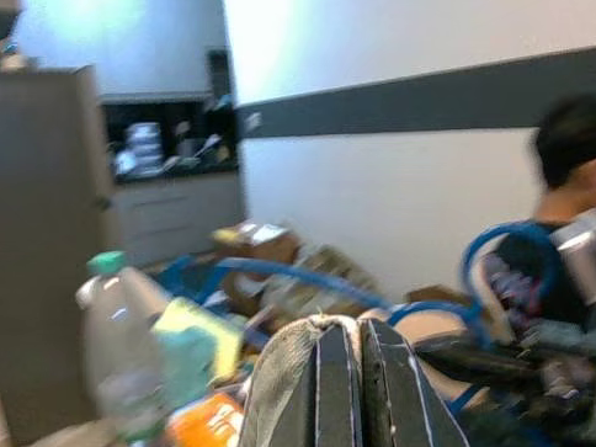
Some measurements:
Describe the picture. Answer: A blurry indoor view past a gripper shows a clear bottle, a pile of assorted items and boxes, blue tubing, a white wall with a dark band, and a dark-haired person at the right edge.
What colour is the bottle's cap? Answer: Green
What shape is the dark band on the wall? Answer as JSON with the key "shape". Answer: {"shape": "long straight strip"}
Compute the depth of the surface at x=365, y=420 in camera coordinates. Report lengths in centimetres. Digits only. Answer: 8.1
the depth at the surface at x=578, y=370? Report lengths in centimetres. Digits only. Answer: 28.0
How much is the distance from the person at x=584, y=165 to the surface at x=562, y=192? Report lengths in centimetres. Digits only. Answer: 6.0
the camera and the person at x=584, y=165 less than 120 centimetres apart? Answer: Yes.
